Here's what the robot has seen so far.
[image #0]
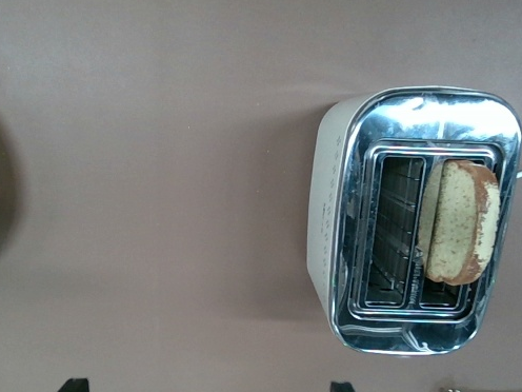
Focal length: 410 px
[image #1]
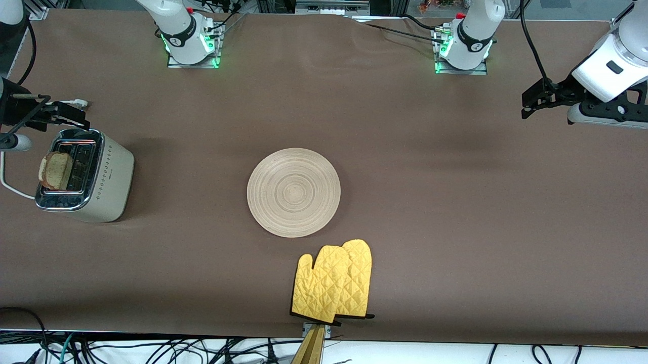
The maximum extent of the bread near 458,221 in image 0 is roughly 10.2 cm.
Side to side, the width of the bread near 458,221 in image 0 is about 4.9 cm.
